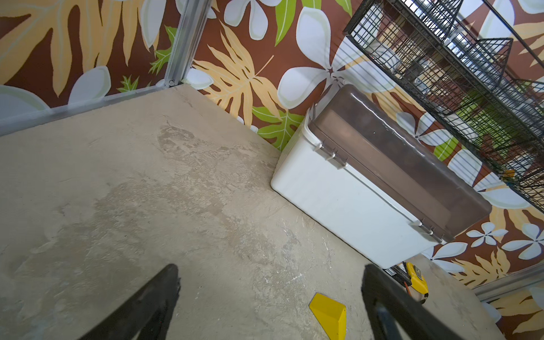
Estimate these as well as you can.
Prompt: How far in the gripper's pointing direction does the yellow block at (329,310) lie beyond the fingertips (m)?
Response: 0.081 meters

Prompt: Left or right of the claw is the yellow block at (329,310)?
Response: Right

